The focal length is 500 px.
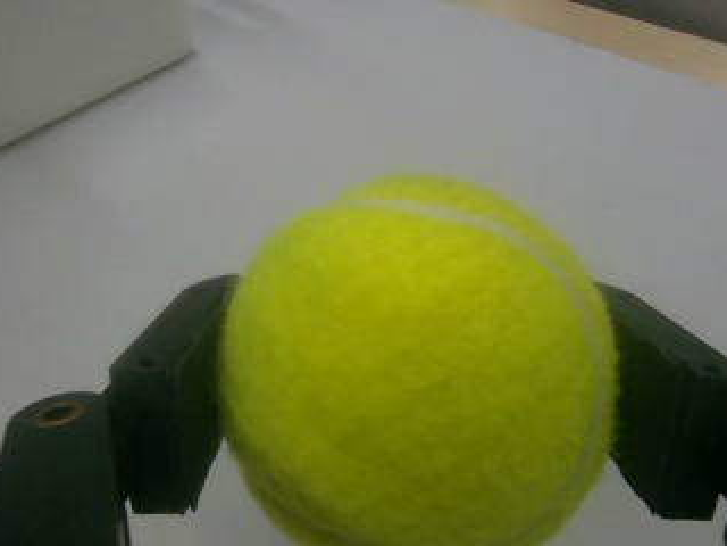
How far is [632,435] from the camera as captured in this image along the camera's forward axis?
0.262 ft

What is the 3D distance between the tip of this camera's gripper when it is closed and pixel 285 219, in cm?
13.3

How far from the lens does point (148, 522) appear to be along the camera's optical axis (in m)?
0.15

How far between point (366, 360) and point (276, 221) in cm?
17.0

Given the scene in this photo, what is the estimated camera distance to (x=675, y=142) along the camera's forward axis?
10.07 inches

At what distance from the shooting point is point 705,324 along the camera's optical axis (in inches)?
7.38

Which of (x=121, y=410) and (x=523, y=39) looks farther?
(x=523, y=39)

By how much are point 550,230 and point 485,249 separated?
0.16m

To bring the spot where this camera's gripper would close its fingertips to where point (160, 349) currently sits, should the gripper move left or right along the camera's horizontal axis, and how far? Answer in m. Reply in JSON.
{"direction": "left", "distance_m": 0.037}

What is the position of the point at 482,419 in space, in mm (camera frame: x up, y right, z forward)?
(-21, 17, 71)

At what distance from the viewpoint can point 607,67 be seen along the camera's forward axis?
30.6 centimetres

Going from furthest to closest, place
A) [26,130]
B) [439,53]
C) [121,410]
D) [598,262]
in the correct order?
[439,53] > [26,130] > [598,262] > [121,410]

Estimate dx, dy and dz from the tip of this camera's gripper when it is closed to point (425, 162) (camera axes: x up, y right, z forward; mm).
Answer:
(63, 25, 142)

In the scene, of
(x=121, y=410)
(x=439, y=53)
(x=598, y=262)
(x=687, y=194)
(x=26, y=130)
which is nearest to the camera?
(x=121, y=410)

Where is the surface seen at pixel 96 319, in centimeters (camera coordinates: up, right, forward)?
(-1.9, -11.0, 20.1)

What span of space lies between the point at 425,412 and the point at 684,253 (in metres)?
0.19

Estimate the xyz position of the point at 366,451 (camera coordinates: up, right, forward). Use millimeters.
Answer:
(-26, 1, 72)

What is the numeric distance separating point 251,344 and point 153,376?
0.02 meters

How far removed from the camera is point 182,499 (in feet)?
0.23

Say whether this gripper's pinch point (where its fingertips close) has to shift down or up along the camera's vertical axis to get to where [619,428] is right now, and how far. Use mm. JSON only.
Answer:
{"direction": "down", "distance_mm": 20}

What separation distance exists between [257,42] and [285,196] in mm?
164

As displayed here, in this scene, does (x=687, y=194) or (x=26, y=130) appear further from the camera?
(x=26, y=130)

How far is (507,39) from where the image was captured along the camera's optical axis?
1.099 ft

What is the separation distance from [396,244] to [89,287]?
185 millimetres

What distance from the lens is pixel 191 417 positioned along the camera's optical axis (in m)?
0.07

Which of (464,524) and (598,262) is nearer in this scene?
(464,524)

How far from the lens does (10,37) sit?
0.25 meters
